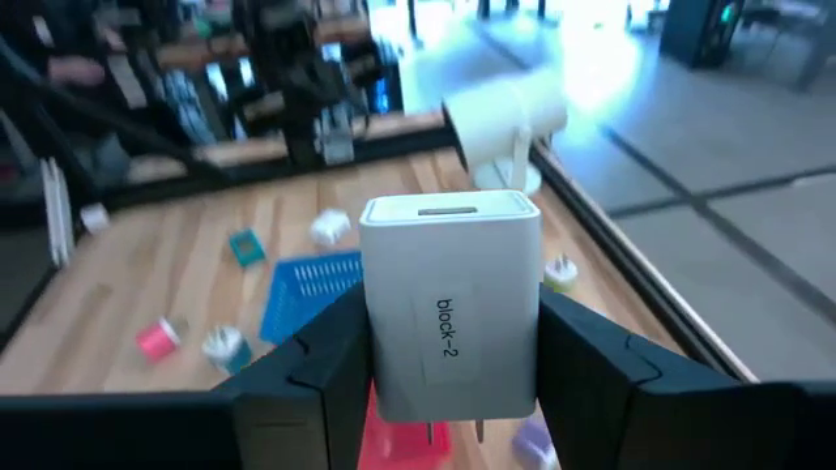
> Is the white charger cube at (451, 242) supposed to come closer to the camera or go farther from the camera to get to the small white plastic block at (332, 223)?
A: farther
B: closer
A
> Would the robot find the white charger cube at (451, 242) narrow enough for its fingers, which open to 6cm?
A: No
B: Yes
B
